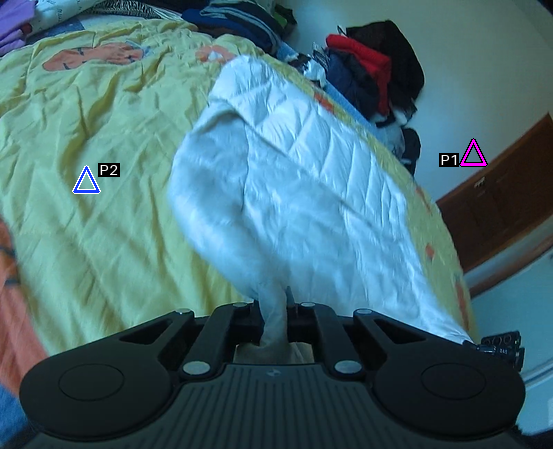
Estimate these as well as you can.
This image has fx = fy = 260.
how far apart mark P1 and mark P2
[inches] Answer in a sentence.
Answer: My estimate is 102.2 inches.
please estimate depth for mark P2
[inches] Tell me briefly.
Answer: Roughly 6.8 inches from the viewpoint.
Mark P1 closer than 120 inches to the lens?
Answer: Yes.
